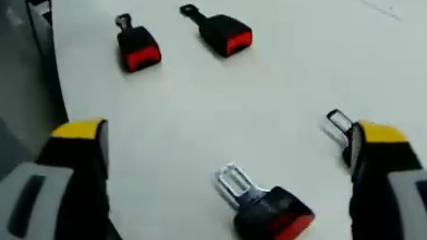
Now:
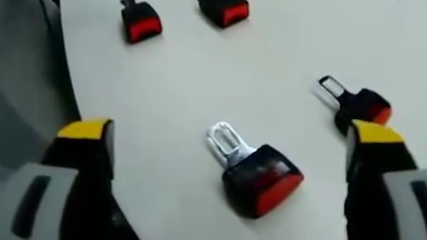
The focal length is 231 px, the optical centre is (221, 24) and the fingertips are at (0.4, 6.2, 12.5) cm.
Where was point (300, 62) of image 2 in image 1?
[305, 94]
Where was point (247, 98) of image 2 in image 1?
[255, 135]
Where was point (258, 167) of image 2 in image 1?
[271, 209]
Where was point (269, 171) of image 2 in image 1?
[282, 213]
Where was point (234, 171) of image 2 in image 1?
[247, 214]
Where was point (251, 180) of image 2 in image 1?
[264, 222]
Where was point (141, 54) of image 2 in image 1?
[139, 83]
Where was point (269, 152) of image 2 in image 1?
[281, 193]
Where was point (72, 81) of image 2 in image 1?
[66, 107]
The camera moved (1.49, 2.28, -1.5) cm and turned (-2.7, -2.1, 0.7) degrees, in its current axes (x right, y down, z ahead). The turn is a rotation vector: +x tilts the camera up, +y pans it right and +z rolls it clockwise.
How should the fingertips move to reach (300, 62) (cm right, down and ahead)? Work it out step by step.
In image 1: (305, 94)
Lens distortion: too large to triangulate
Depth: about 26.3 cm
Right of the camera: about 9.4 cm
Down from the camera: about 4.6 cm
Offset = (right, down, depth) - fingertips = (9.4, 4.6, 26.3) - (0.4, 6.2, 12.5) = (9.0, -1.6, 13.8) cm
Would the fingertips close on that exact spot? no
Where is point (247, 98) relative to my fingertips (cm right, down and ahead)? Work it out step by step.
In image 1: (255, 135)
Lens distortion: too large to triangulate
Depth: about 22.4 cm
Right of the camera: about 2.7 cm
Down from the camera: about 7.5 cm
Offset = (right, down, depth) - fingertips = (2.7, 7.5, 22.4) - (0.4, 6.2, 12.5) = (2.3, 1.3, 9.9) cm
Would the fingertips close on that exact spot? no
